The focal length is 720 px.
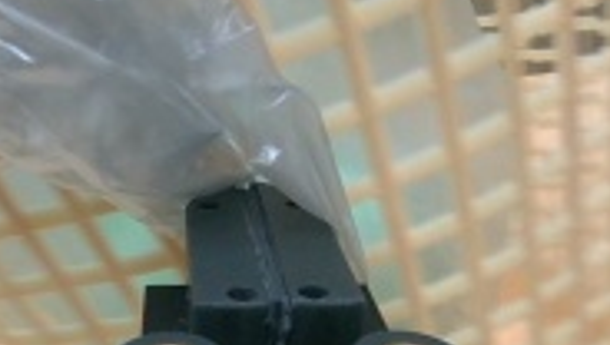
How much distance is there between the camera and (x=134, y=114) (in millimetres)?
105

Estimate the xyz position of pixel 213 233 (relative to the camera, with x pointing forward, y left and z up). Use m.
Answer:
(0.102, 0.013, -0.009)

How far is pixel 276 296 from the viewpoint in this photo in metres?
0.086

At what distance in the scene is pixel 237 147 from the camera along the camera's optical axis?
0.113 meters

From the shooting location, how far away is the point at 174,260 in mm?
145

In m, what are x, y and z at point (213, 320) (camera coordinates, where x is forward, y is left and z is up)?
(0.083, 0.011, -0.017)

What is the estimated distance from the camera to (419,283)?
0.160m

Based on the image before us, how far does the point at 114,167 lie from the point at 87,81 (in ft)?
0.050

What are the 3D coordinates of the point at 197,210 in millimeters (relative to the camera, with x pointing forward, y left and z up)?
(113, 17, -6)

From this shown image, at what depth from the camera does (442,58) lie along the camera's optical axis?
14.3cm

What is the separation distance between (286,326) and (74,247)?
0.073m

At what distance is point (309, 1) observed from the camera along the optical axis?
11.5 cm

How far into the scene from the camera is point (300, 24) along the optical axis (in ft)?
0.359

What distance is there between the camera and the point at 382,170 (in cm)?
14.6

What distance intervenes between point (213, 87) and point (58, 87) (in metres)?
0.022

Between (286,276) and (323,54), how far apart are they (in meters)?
0.040

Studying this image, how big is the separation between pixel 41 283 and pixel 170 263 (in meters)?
0.032
